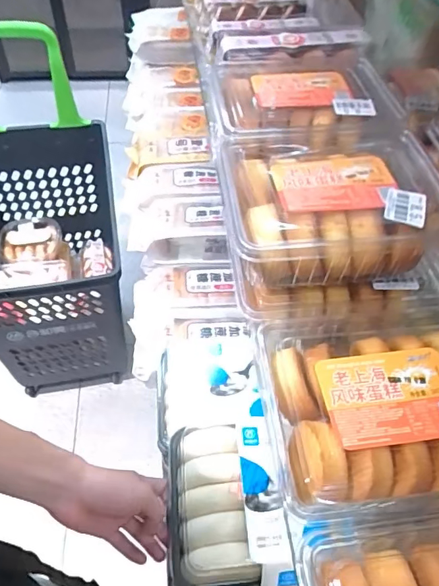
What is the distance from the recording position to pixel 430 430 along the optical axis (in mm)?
320

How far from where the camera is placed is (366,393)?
0.33 meters

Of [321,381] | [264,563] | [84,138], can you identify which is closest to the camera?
[321,381]

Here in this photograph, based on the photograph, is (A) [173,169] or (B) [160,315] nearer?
(B) [160,315]

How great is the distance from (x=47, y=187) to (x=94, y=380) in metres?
0.59

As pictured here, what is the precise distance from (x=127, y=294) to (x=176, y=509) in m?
1.40

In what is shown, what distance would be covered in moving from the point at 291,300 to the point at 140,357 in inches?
16.85

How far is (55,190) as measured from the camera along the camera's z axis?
133.4 cm

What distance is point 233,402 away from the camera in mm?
586

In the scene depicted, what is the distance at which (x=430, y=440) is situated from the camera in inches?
12.54

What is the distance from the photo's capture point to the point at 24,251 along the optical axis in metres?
1.27

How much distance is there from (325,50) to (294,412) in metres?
0.48

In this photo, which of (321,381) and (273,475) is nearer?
(321,381)

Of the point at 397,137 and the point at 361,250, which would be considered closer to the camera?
the point at 361,250

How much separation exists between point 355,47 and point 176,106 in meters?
0.68

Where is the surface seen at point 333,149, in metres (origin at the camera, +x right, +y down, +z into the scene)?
(0.109, -0.138, 0.439)

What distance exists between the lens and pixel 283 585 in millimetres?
402

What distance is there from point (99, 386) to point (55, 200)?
0.58m

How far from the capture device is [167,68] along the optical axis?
137.5cm

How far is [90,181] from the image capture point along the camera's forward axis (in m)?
1.35

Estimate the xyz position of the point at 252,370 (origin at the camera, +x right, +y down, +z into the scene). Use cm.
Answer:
(4.4, 10.4, 61.8)

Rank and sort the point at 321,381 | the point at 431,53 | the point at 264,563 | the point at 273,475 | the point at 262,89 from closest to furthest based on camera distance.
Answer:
the point at 321,381 → the point at 264,563 → the point at 273,475 → the point at 262,89 → the point at 431,53

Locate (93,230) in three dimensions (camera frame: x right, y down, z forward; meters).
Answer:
(-0.401, -0.199, 1.455)
